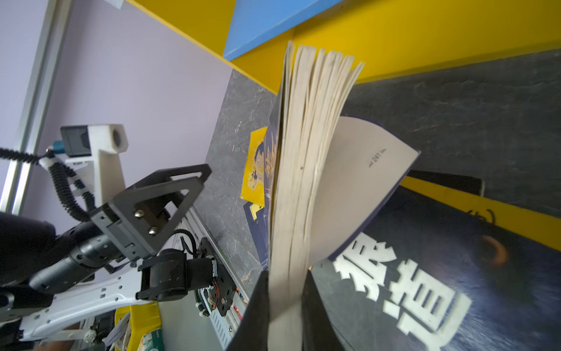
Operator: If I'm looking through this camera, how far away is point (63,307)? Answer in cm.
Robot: approx. 35.6 cm
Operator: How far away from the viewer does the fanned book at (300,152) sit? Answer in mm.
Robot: approx. 71 mm
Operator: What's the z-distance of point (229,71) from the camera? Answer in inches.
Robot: approx. 26.1 in
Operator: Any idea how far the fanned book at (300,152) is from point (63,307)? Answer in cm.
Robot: approx. 55.1 cm
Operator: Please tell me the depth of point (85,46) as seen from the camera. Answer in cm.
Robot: approx. 46.5 cm
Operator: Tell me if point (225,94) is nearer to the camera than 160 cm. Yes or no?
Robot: yes
